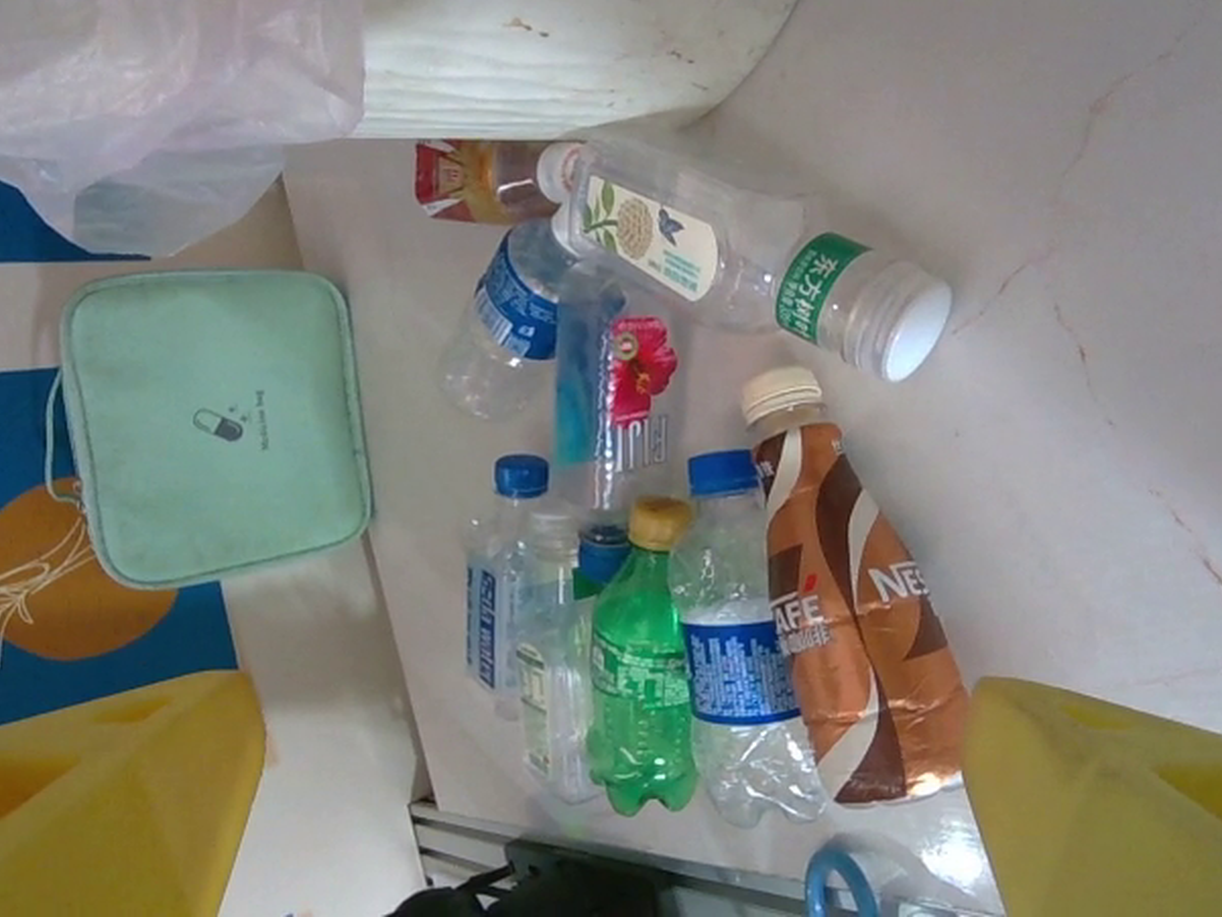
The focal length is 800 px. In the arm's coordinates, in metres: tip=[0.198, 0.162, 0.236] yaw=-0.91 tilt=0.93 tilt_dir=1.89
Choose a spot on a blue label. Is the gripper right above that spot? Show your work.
Blue label: pixel (735, 661)
Spot straight below the gripper: (1218, 456)
Offset right in the image ≈ -0.136 m
Offset up in the image ≈ -0.103 m
Image right, in the arm's axes = (cos(yaw), sin(yaw)) = (cos(-0.91), sin(-0.91)) = (0.614, -0.790)
Image up, in the arm's axes = (-sin(yaw), cos(yaw)) = (0.790, 0.614)
Move = offset right × image right + offset up × image up = -0.136 × (0.614, -0.790) + (-0.103) × (0.790, 0.614) = (-0.165, 0.044) m
New position = tip + move = (0.198, 0.162) + (-0.165, 0.044) = (0.033, 0.206) m
Distance to move = √((-0.165)² + 0.044²) = 0.171 m
Lined up (within 0.02 m)? 0.171 ≥ 0.02, so no
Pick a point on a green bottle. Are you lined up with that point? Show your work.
Green bottle: pixel (639, 739)
Spot straight below the gripper: (1218, 456)
Offset right in the image ≈ -0.196 m
Offset up in the image ≈ -0.169 m
Image right, in the arm's axes = (cos(yaw), sin(yaw)) = (cos(-0.91), sin(-0.91)) = (0.614, -0.790)
Image up, in the arm's axes = (-sin(yaw), cos(yaw)) = (0.790, 0.614)
Move = offset right × image right + offset up × image up = -0.196 × (0.614, -0.790) + (-0.169) × (0.790, 0.614) = (-0.254, 0.051) m
New position = tip + move = (0.198, 0.162) + (-0.254, 0.051) = (-0.056, 0.213) m
Distance to move = √((-0.254)² + 0.051²) = 0.259 m
Lined up (within 0.02 m)? 0.259 ≥ 0.02, so no
